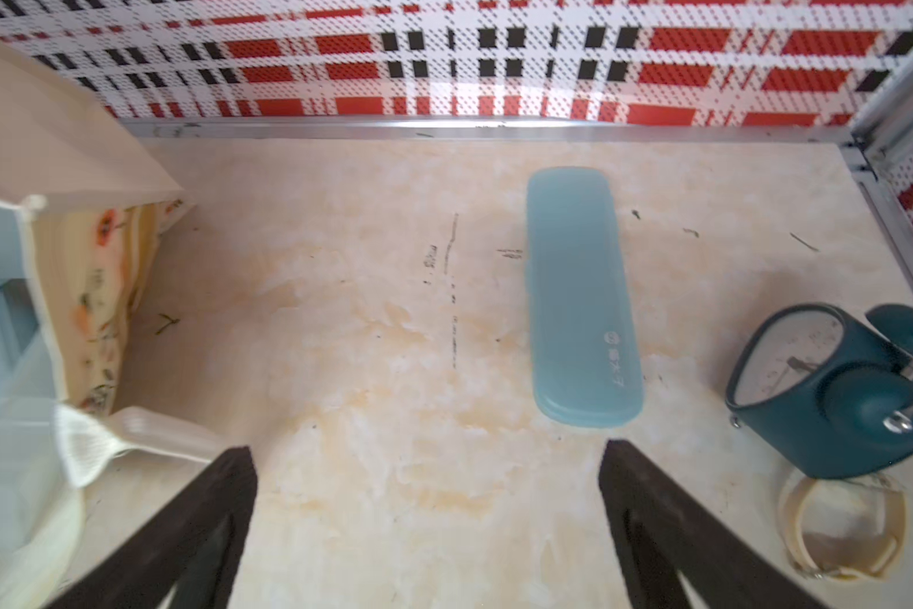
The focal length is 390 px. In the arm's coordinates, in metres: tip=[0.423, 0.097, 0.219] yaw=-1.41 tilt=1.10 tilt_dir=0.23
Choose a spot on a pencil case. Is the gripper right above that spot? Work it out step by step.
Pencil case: pixel (578, 302)
Where the gripper would land: (463, 532)
Offset right in the image ~ 0.100 m
Offset up in the image ~ 0.142 m
Image right, in the arm's axes = (cos(yaw), sin(yaw)) = (cos(-1.41), sin(-1.41)) = (0.160, -0.987)
Image up, in the arm's axes = (-sin(yaw), cos(yaw)) = (0.987, 0.160)
Move = offset right * image right + offset up * image up = 0.100 * (0.160, -0.987) + 0.142 * (0.987, 0.160) = (0.156, -0.076) m
Target = tip + move = (0.423, 0.097) + (0.156, -0.076) = (0.579, 0.021) m
Length of the move = sqrt(0.156**2 + (-0.076)**2) = 0.174 m
Lined up (within 0.02 m)? 0.174 >= 0.02, so no
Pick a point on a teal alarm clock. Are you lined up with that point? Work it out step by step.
Teal alarm clock: pixel (848, 391)
Where the gripper would land: (463, 532)
Offset right in the image ~ 0.202 m
Offset up in the image ~ 0.051 m
Image right, in the arm's axes = (cos(yaw), sin(yaw)) = (cos(-1.41), sin(-1.41)) = (0.160, -0.987)
Image up, in the arm's axes = (-sin(yaw), cos(yaw)) = (0.987, 0.160)
Move = offset right * image right + offset up * image up = 0.202 * (0.160, -0.987) + 0.051 * (0.987, 0.160) = (0.083, -0.191) m
Target = tip + move = (0.423, 0.097) + (0.083, -0.191) = (0.506, -0.094) m
Length of the move = sqrt(0.083**2 + (-0.191)**2) = 0.208 m
Lined up (within 0.02 m)? 0.208 >= 0.02, so no
